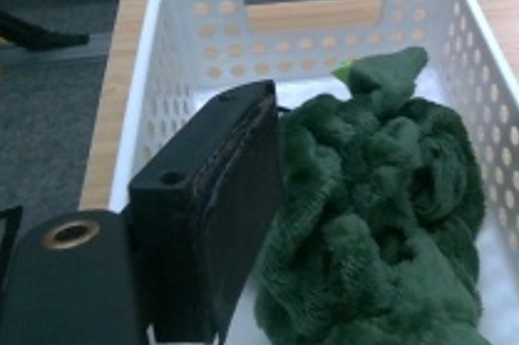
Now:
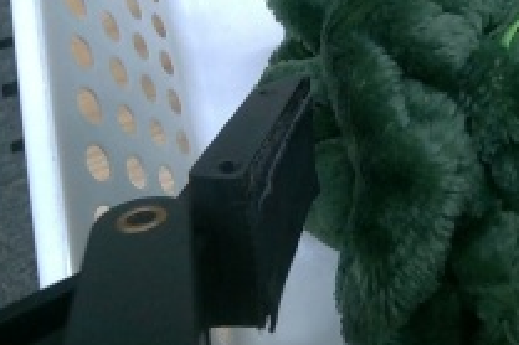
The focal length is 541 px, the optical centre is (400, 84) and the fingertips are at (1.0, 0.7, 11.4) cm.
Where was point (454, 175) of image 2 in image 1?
[329, 177]
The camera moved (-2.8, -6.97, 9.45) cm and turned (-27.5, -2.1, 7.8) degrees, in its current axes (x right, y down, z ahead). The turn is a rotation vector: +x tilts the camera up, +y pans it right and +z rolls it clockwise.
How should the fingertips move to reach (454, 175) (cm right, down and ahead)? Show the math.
In image 1: (329, 177)
Lens distortion: small
With the camera's turn undone = (329, 177) rotated by (27.5, 2.1, -7.8) degrees = (343, -80)
Shift in y = -80 - 175 = -255 px
Pixels from centre = -80 - 84 = -164 px
Depth = (focal length * move down - pixels from centre * move ahead) / shift = (541 * (-6.97) - (-164) * 9.45) / (-255) = (-3770.77 - (-1549.8)) / (-255) = -2220.97 / (-255) = 8.7 cm
Right of the camera = (x - centre x) * depth / focal length = (454 - 400) * 8.7 / 541 = 0.9 cm
Down from the camera = (y - centre y) * depth / focal length = (175 - 84) * 8.7 / 541 = 1.5 cm
Offset = (right, down, depth) - fingertips = (0.9, 1.5, 8.7) - (1.0, 0.7, 11.4) = (-0.1, 0.8, -2.7) cm
Between the fingers? maybe
